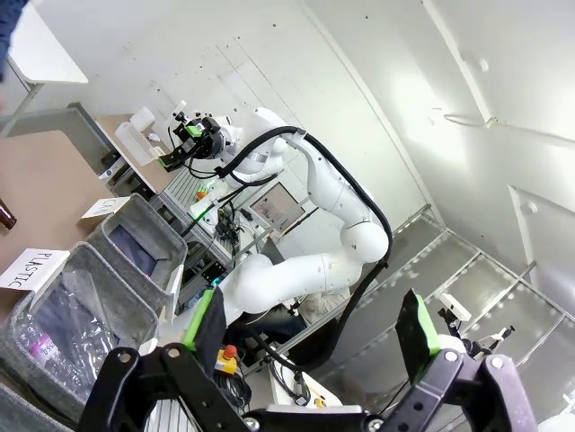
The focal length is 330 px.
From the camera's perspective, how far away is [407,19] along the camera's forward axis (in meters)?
2.26

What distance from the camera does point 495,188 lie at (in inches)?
102.46

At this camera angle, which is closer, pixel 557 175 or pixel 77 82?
pixel 77 82

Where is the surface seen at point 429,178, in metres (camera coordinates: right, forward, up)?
(1.702, 3.628, 0.503)

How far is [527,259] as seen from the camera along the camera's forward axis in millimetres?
2594

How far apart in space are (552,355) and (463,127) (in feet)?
6.85

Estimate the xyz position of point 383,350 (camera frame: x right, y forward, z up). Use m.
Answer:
(0.884, 2.767, -1.197)

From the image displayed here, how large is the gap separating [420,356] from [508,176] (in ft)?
9.63

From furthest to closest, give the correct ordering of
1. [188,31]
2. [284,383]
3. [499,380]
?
[188,31] → [284,383] → [499,380]

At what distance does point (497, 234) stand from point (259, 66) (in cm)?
309.8

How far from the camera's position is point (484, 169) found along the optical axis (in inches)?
102.35

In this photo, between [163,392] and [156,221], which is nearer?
[163,392]

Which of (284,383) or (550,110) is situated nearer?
(284,383)

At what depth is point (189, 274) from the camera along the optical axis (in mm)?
2429

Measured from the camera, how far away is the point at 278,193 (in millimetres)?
2882

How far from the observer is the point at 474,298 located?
8.747 feet

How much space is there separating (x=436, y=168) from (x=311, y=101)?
62.56 inches

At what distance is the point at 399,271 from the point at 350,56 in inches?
99.48

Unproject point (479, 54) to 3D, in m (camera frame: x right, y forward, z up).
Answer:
(1.388, 1.855, 1.202)

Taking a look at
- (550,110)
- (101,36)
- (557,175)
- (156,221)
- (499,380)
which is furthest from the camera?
(101,36)

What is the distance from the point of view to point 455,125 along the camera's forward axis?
2.64 meters

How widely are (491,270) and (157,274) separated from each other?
312.7 cm

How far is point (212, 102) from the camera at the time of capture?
127.49 inches
